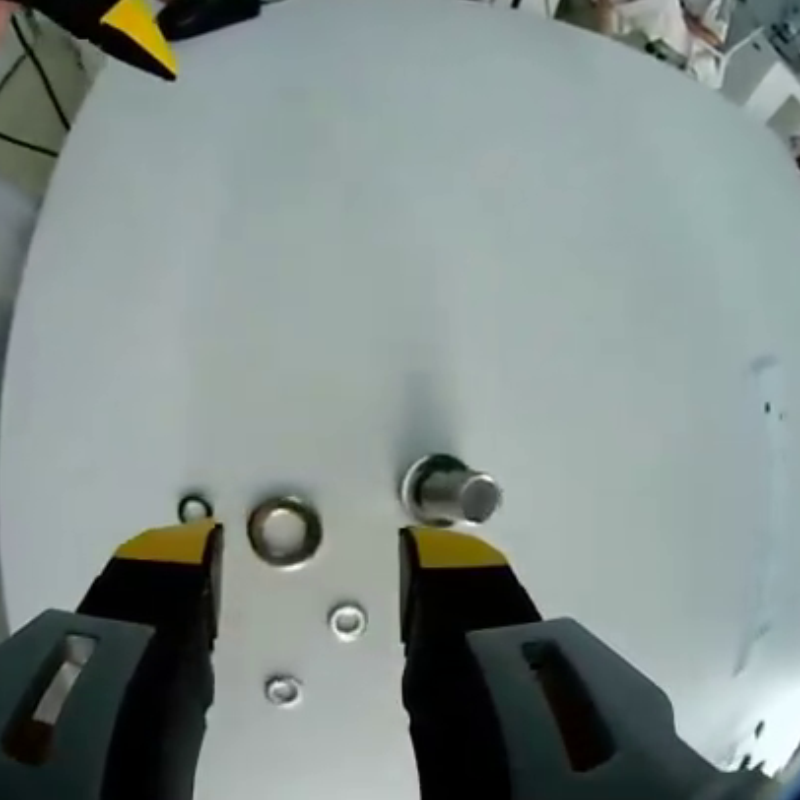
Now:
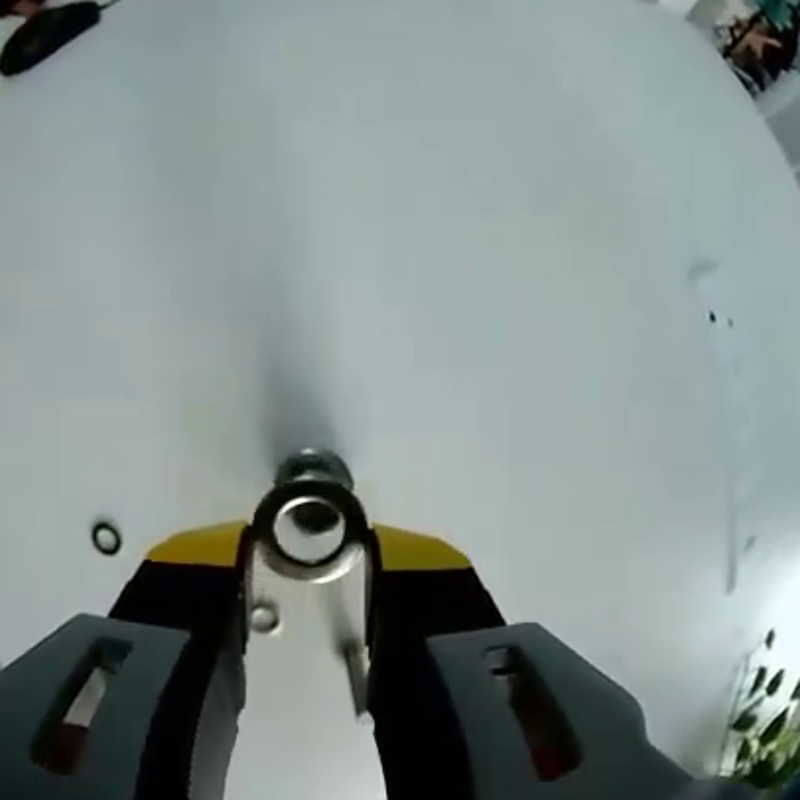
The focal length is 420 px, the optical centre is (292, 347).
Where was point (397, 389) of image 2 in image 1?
[501, 421]
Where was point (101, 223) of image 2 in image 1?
[243, 204]
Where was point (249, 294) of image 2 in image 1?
[383, 305]
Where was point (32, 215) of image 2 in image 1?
[167, 179]
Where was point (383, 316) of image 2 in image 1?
[499, 352]
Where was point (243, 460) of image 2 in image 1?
[352, 460]
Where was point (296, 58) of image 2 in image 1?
[443, 101]
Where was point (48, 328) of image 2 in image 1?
[167, 289]
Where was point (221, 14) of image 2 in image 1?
[374, 43]
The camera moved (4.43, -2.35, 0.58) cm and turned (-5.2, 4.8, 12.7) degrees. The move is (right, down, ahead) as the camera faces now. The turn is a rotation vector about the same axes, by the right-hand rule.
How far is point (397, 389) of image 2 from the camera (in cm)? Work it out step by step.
Same point in image 1: (501, 421)
Lens distortion: too large to triangulate
Depth ≈ 20.3 cm
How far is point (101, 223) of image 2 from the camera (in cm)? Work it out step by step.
Same point in image 1: (243, 204)
Lens distortion: too large to triangulate
Depth ≈ 22.6 cm
